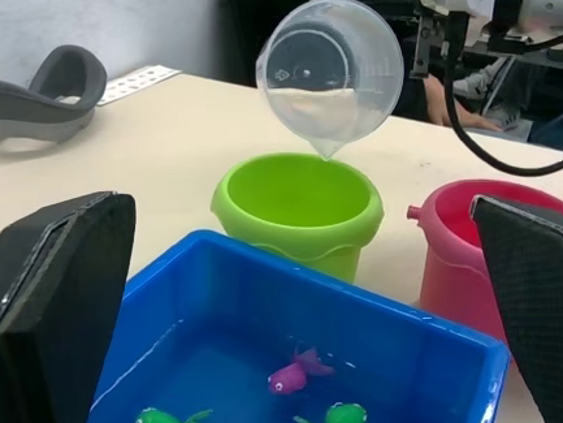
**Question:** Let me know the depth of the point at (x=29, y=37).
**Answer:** About 68.6 cm from the camera.

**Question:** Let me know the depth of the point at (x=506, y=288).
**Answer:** About 8.7 cm from the camera.

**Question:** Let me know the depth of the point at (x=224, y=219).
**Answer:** About 34.8 cm from the camera.

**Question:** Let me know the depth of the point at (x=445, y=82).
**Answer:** About 34.1 cm from the camera.

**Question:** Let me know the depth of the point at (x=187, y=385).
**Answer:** About 31.1 cm from the camera.

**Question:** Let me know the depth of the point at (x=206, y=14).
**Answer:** About 96.8 cm from the camera.

